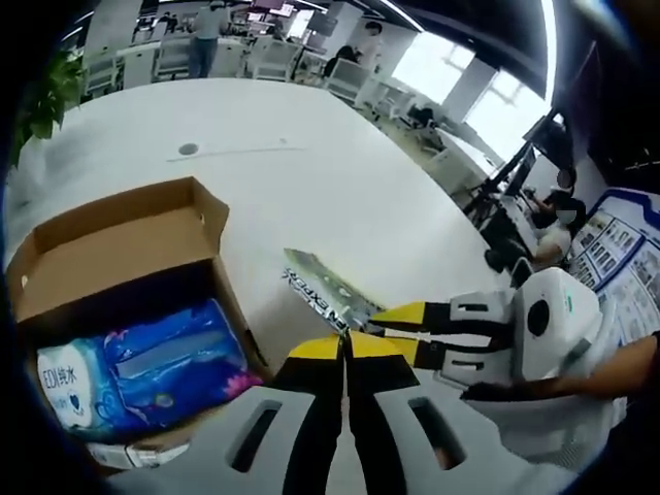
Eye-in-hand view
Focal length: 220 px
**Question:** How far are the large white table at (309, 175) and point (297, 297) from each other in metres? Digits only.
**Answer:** 0.25

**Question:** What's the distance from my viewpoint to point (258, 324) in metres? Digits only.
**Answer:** 0.21

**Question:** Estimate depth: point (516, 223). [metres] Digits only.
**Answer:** 0.57

